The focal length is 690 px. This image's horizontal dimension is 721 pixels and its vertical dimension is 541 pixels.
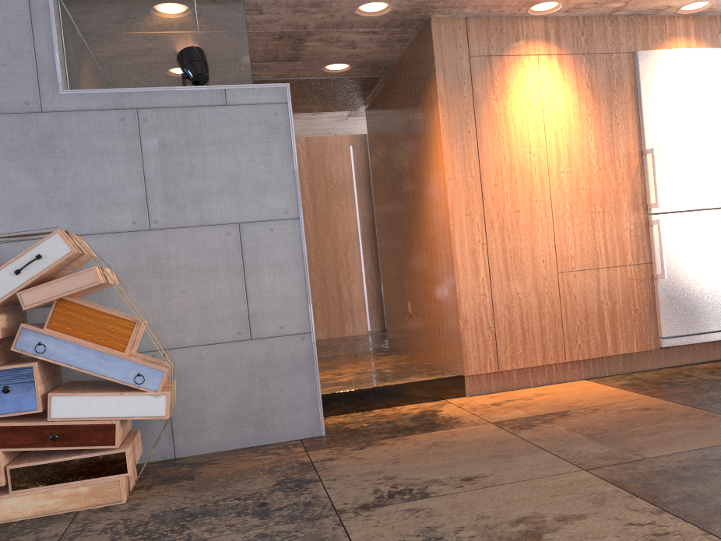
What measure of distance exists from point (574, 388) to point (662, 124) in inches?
84.1

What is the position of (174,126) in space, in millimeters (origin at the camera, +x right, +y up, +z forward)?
(-1078, 832, 4084)

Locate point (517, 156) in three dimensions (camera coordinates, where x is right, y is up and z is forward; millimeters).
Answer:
(1144, 834, 5007)

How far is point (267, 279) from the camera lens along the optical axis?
416 cm

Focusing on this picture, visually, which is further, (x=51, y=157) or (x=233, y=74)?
(x=233, y=74)

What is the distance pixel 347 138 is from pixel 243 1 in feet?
16.5

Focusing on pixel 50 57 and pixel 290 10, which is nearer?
pixel 50 57

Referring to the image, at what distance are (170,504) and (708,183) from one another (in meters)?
4.48

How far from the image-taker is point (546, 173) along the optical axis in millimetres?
5050

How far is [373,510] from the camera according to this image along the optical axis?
276cm

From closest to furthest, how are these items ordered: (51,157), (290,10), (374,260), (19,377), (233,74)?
(19,377), (51,157), (233,74), (290,10), (374,260)

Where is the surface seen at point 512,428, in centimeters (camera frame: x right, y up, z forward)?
(86, -90, 385)

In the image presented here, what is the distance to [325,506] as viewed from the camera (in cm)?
288

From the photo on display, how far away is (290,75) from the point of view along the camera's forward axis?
599cm

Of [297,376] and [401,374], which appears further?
[401,374]

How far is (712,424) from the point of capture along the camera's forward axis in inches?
136

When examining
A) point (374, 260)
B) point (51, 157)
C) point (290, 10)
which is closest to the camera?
point (51, 157)

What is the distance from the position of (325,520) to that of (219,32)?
2.96m

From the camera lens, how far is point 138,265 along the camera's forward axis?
13.2 feet

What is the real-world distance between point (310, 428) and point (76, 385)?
1.36 metres

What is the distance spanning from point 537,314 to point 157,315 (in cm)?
266

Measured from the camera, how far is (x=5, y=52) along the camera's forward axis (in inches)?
155

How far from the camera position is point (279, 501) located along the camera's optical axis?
301cm
